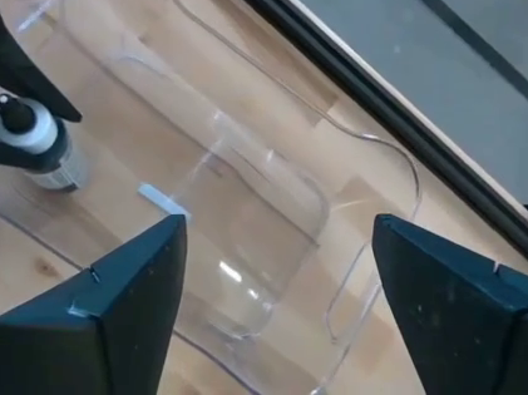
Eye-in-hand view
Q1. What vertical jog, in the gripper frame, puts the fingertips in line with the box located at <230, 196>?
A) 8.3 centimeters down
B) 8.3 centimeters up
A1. A

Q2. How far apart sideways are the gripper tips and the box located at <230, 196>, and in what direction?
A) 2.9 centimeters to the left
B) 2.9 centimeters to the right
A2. A

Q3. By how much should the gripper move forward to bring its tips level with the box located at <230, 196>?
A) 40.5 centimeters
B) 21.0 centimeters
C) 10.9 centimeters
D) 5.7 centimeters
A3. B

